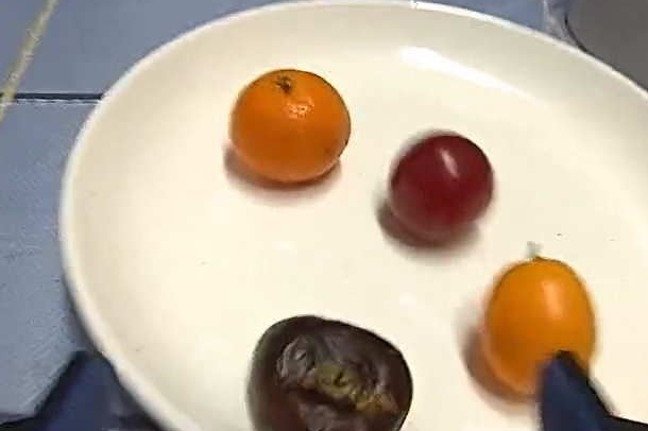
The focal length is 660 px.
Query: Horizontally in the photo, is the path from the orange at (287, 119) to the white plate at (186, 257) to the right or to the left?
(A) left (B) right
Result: A
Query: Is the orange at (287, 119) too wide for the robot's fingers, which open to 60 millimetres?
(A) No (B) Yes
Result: A
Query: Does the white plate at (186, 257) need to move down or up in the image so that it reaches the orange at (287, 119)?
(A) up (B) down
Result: A
